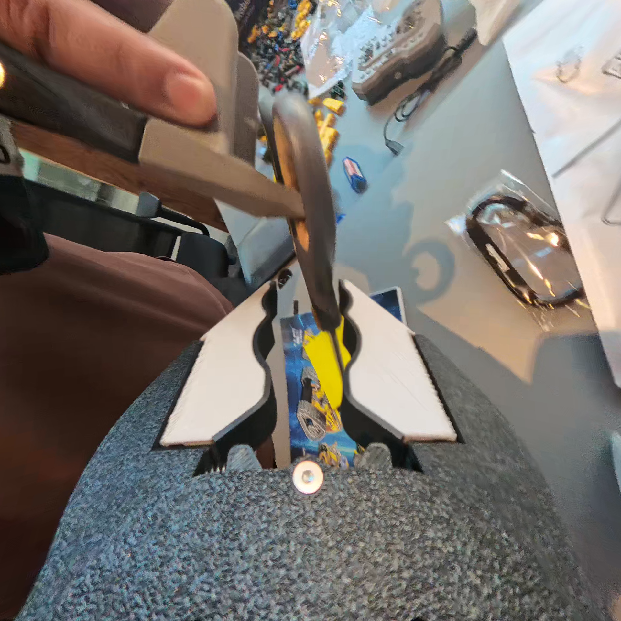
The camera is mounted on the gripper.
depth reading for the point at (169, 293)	301 mm
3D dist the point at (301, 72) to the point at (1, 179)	482 mm
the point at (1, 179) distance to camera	129 mm
